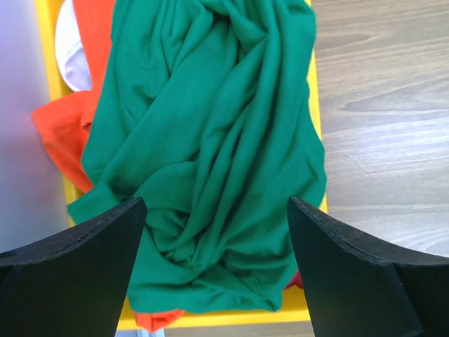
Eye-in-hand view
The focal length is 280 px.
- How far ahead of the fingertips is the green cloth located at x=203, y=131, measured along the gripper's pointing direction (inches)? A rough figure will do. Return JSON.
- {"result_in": 2}
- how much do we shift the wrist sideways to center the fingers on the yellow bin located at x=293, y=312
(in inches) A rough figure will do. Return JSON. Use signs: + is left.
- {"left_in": -3}
